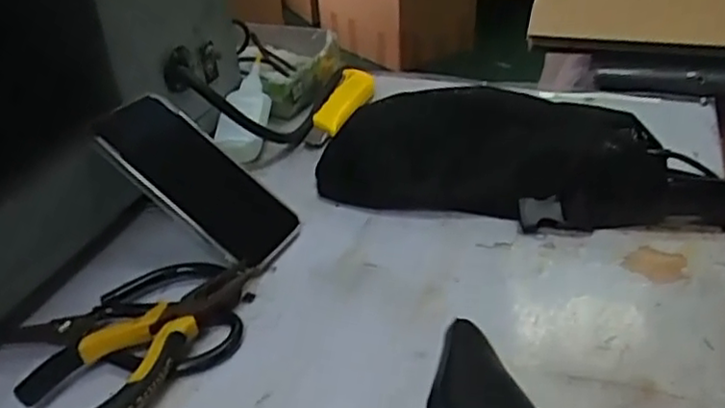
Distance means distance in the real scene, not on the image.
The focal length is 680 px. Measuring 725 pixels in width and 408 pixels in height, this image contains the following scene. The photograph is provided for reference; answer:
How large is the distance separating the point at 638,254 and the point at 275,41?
1.797ft

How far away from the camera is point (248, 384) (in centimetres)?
41.5

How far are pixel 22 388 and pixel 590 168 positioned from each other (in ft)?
1.395

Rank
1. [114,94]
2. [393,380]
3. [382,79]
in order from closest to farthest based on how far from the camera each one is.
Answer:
1. [393,380]
2. [114,94]
3. [382,79]

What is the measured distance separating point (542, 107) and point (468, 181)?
9.0 centimetres

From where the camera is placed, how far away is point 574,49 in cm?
82.5

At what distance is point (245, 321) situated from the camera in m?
0.469

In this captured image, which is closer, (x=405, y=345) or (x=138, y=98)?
(x=405, y=345)

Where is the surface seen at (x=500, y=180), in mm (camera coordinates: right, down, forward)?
(113, -19, 553)

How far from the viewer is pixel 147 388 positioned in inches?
15.37

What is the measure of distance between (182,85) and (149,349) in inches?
10.81

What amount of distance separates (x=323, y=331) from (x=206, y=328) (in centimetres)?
8.0

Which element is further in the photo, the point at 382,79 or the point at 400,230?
the point at 382,79

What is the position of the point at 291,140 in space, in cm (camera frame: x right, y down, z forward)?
(-6.9, -6.3, 66.3)

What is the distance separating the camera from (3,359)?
43.7 cm

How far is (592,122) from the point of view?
1.810 ft

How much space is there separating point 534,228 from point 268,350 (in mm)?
226

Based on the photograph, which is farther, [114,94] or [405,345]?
[114,94]

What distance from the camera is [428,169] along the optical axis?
579mm

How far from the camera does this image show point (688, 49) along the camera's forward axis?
791 mm

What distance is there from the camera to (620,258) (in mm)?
494

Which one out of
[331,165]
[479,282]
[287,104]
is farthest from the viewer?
[287,104]

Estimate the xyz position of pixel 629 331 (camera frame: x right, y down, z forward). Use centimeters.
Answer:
(16.9, 8.1, 42.8)
